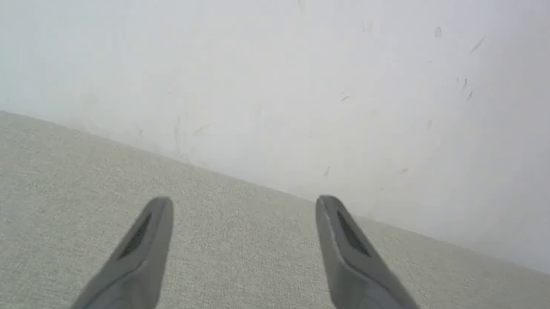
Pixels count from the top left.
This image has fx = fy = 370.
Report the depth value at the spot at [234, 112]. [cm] Roughly 56.7 centimeters from the viewpoint.
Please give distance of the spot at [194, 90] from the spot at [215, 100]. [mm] The distance is about 36 millimeters.
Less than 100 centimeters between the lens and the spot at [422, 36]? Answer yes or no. Yes.
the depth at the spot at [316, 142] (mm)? About 599 millimeters from the camera.
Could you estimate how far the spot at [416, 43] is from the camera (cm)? The depth is 52.9 centimeters.
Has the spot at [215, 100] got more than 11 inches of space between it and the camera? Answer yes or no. Yes.
